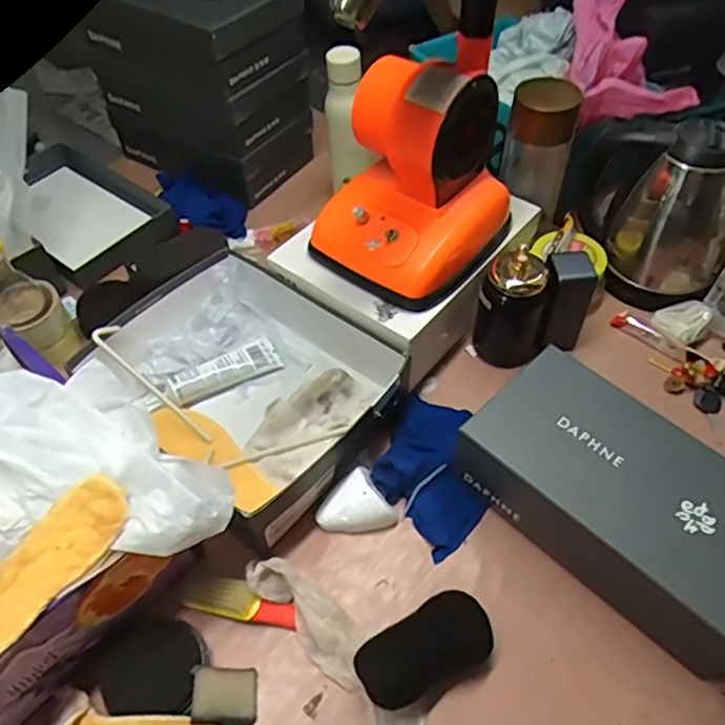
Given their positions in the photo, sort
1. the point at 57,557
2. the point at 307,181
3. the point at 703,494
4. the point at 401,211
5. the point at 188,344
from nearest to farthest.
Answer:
the point at 57,557 → the point at 703,494 → the point at 401,211 → the point at 188,344 → the point at 307,181

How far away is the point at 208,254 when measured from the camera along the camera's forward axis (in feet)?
2.633

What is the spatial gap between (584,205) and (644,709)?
2.002ft

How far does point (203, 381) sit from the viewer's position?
0.763m

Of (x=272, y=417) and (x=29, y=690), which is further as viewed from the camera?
(x=272, y=417)

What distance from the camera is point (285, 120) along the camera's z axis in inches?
39.02

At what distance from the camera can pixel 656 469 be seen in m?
0.589

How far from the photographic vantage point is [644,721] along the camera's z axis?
0.552 metres

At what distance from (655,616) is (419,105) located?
545 mm

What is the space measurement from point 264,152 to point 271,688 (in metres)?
0.738

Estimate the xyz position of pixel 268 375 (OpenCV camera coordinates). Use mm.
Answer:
(-119, 17, 789)

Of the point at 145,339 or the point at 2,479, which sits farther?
the point at 145,339

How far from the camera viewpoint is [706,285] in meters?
0.839

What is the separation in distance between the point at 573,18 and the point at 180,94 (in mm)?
578

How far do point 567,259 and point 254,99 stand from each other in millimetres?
498

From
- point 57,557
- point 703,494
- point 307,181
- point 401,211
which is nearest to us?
point 57,557

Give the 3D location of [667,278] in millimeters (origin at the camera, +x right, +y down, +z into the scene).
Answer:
(404, -110, 827)

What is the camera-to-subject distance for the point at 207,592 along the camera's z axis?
62.0cm

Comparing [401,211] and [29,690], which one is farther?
[401,211]

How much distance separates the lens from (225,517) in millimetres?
558

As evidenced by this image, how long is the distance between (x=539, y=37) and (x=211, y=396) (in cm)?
73.1

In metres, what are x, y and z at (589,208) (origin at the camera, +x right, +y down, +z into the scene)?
(0.317, -0.214, 0.871)

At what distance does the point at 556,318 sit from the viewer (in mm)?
763
